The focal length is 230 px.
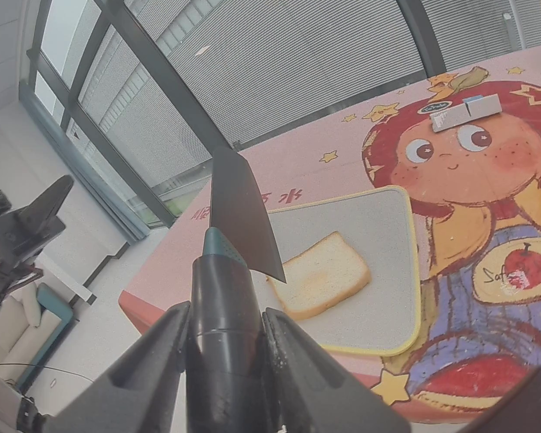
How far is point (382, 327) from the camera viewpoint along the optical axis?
168 mm

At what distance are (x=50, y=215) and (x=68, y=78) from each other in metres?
2.595

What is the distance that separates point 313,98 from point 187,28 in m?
0.877

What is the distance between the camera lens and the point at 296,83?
1.105 metres

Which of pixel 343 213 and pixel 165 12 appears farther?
pixel 165 12

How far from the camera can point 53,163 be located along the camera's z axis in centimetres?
218.1

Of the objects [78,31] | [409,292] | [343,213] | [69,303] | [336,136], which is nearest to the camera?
[409,292]

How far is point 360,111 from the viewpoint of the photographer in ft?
1.581

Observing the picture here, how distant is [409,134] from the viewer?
1.069ft

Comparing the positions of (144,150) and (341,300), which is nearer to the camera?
(341,300)

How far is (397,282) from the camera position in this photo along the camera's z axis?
18.8cm

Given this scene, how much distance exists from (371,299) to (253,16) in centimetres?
130.9

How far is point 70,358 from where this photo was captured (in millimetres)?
1491

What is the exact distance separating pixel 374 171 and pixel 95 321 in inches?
107.84

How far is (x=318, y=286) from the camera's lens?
216 mm

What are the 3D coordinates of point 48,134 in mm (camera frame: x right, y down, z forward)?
(-2923, -1056, 1981)

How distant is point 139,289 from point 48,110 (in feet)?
10.961

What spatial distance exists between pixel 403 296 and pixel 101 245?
11.955ft

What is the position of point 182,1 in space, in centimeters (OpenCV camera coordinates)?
(-46.3, -124.7, 89.4)

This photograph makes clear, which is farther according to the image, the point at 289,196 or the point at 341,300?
the point at 289,196

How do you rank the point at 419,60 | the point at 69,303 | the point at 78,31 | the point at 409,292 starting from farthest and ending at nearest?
the point at 69,303
the point at 78,31
the point at 419,60
the point at 409,292

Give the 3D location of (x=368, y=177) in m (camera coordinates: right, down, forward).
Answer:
(0.141, -0.053, 0.313)

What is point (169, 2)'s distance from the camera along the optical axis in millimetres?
904
